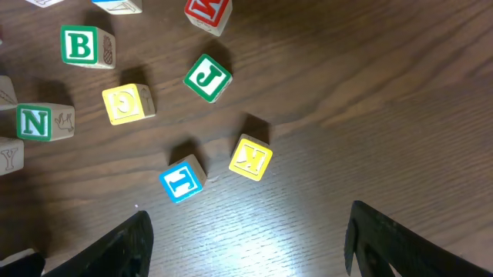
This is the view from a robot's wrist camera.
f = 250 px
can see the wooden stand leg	0.
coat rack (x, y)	No coat rack in this image.
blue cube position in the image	column 183, row 183
